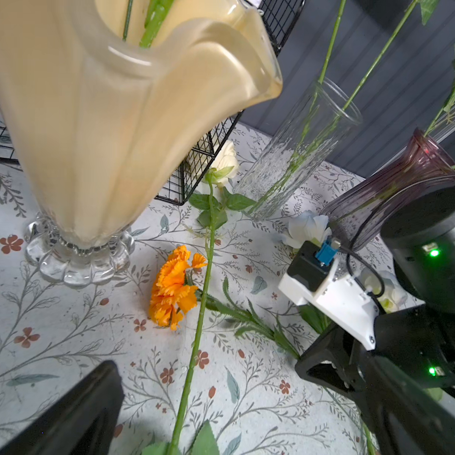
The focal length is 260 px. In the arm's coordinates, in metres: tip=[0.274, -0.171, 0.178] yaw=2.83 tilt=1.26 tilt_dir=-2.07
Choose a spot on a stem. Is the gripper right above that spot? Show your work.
Stem: pixel (212, 228)
Spot straight below the gripper: (137, 425)
Offset right in the picture ~ 0.041 m
Offset up in the picture ~ 0.202 m
Picture right, in the arm's axes = (cos(yaw), sin(yaw)) = (cos(2.83), sin(2.83)) = (-0.952, 0.307)
Picture up, in the arm's axes = (-sin(yaw), cos(yaw)) = (-0.307, -0.952)
Move = offset right * picture right + offset up * picture up = 0.041 * (-0.952, 0.307) + 0.202 * (-0.307, -0.952) = (-0.101, -0.180) m
Goal = tip + move = (0.274, -0.171) + (-0.101, -0.180) = (0.173, -0.351) m
Length of the move = sqrt((-0.101)**2 + (-0.180)**2) = 0.206 m
Lined up (within 0.02 m)? 0.206 >= 0.02, so no
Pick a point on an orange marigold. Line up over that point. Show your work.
Orange marigold: pixel (171, 296)
Spot straight below the gripper: (137, 425)
Offset right in the picture ~ -0.001 m
Offset up in the picture ~ 0.088 m
Picture right, in the arm's axes = (cos(yaw), sin(yaw)) = (cos(2.83), sin(2.83)) = (-0.952, 0.307)
Picture up, in the arm's axes = (-sin(yaw), cos(yaw)) = (-0.307, -0.952)
Move = offset right * picture right + offset up * picture up = -0.001 * (-0.952, 0.307) + 0.088 * (-0.307, -0.952) = (-0.026, -0.084) m
Goal = tip + move = (0.274, -0.171) + (-0.026, -0.084) = (0.248, -0.255) m
Length of the move = sqrt((-0.026)**2 + (-0.084)**2) = 0.088 m
Lined up to begin with (within 0.02 m)? 0.088 >= 0.02, so no
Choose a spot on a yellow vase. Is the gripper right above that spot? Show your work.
Yellow vase: pixel (108, 106)
Spot straight below the gripper: (137, 425)
Offset right in the picture ~ -0.075 m
Offset up in the picture ~ 0.068 m
Picture right, in the arm's axes = (cos(yaw), sin(yaw)) = (cos(2.83), sin(2.83)) = (-0.952, 0.307)
Picture up, in the arm's axes = (-sin(yaw), cos(yaw)) = (-0.307, -0.952)
Move = offset right * picture right + offset up * picture up = -0.075 * (-0.952, 0.307) + 0.068 * (-0.307, -0.952) = (0.051, -0.088) m
Goal = tip + move = (0.274, -0.171) + (0.051, -0.088) = (0.325, -0.259) m
Length of the move = sqrt(0.051**2 + (-0.088)**2) = 0.102 m
Lined up (within 0.02 m)? 0.102 >= 0.02, so no
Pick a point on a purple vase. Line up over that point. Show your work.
Purple vase: pixel (424, 160)
Spot straight below the gripper: (137, 425)
Offset right in the picture ~ 0.287 m
Offset up in the picture ~ 0.291 m
Picture right, in the arm's axes = (cos(yaw), sin(yaw)) = (cos(2.83), sin(2.83)) = (-0.952, 0.307)
Picture up, in the arm's axes = (-sin(yaw), cos(yaw)) = (-0.307, -0.952)
Move = offset right * picture right + offset up * picture up = 0.287 * (-0.952, 0.307) + 0.291 * (-0.307, -0.952) = (-0.363, -0.189) m
Goal = tip + move = (0.274, -0.171) + (-0.363, -0.189) = (-0.089, -0.360) m
Length of the move = sqrt((-0.363)**2 + (-0.189)**2) = 0.409 m
Lined up to begin with (within 0.02 m)? 0.409 >= 0.02, so no
